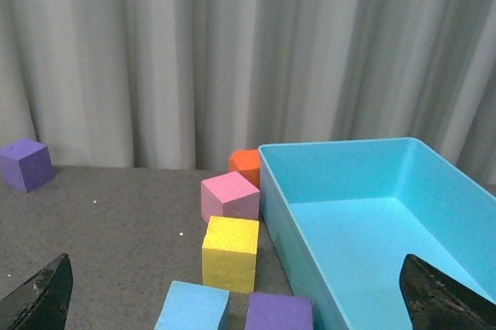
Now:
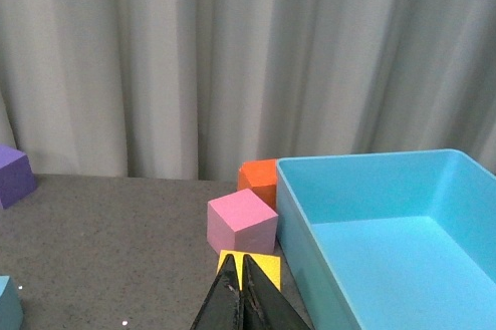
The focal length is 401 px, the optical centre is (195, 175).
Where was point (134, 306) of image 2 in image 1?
[138, 265]
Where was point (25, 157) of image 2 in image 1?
[46, 149]
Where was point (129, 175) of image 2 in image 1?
[134, 165]
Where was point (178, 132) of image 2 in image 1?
[177, 127]
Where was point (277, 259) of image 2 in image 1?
[256, 222]
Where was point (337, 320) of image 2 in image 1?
[301, 264]
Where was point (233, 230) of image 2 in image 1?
[221, 201]
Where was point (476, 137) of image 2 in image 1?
[440, 131]
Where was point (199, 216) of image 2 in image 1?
[195, 197]
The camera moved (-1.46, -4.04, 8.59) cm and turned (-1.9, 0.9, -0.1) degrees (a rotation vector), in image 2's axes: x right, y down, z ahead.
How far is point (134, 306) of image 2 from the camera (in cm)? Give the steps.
Match in image 1: (138, 265)
Lens distortion: small
Corrected for the turn = (138, 265) rotated by (1.9, -0.9, 0.1) degrees = (132, 251)
Shift in y = 251 − 306 = -55 px
Pixels from centre = 251 − 175 = 76 px
Depth = (focal length × move down − pixels from centre × move ahead) ÷ shift = (401 × (-4.04) − 76 × 8.59) ÷ (-55) = (-1620.04 − 652.84) ÷ (-55) = -2272.88 ÷ (-55) = 41.3 cm
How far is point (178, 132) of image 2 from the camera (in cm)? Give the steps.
Match in image 1: (177, 127)
Lens distortion: small
Corrected for the turn = (177, 127) rotated by (1.9, -0.9, 0.1) degrees = (171, 113)
Shift in y = 113 − 132 = -19 px
Pixels from centre = 113 − 175 = -62 px
Depth = (focal length × move down − pixels from centre × move ahead) ÷ shift = (401 × (-4.04) − (-62) × 8.59) ÷ (-19) = (-1620.04 − (-532.58)) ÷ (-19) = -1087.46 ÷ (-19) = 57.2 cm
